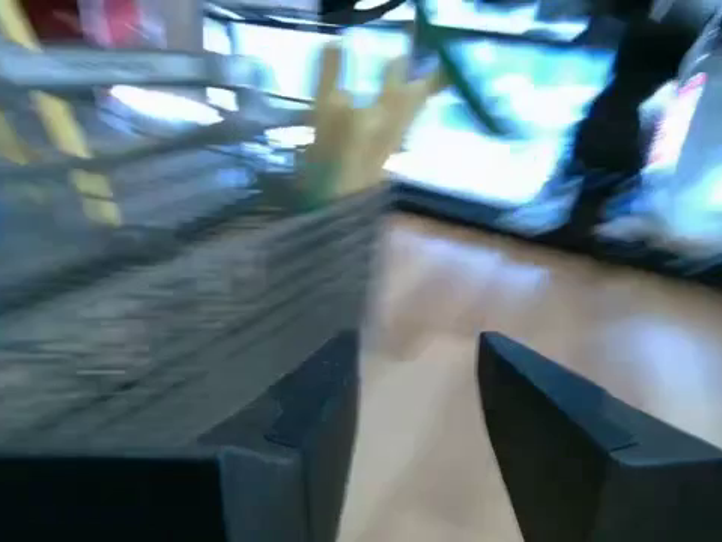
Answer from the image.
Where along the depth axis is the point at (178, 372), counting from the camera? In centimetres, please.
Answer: 24.0 centimetres
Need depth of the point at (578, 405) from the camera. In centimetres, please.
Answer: 7.0 centimetres
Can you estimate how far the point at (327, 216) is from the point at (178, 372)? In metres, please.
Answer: 0.115 metres
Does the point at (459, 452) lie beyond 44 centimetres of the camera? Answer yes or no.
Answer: no
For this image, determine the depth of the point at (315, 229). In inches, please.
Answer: 11.0 inches
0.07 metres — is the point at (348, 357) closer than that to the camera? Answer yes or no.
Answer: no
